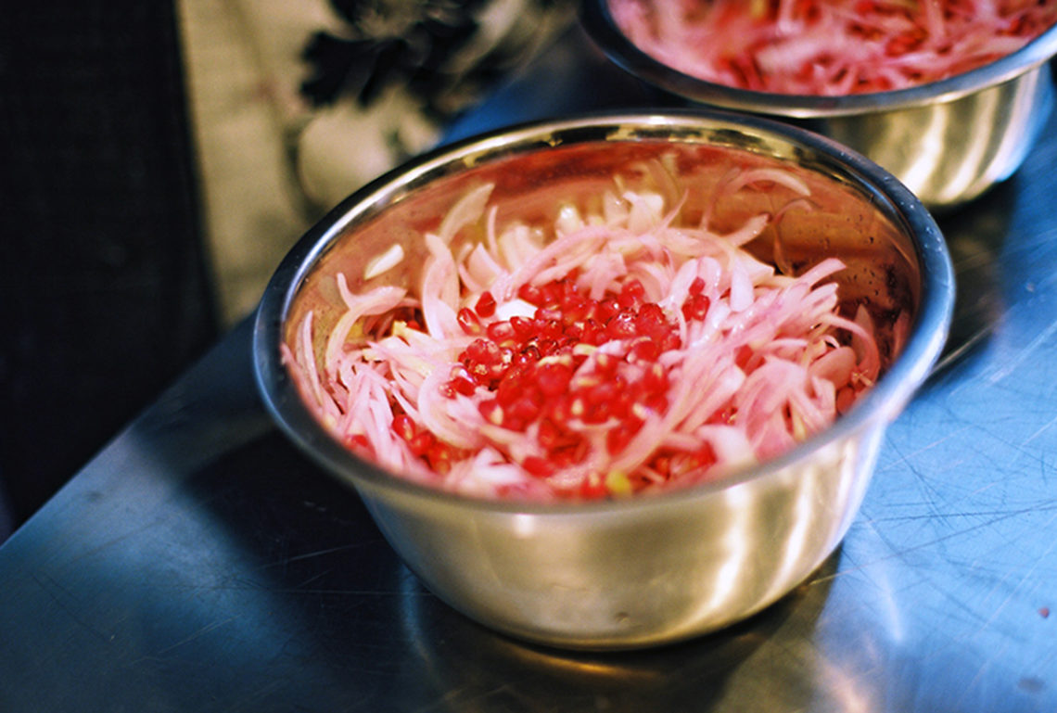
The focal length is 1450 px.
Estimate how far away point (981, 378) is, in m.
0.639
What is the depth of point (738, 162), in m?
0.616
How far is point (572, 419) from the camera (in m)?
0.524
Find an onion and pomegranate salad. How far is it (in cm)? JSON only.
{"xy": [588, 350], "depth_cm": 55.8}
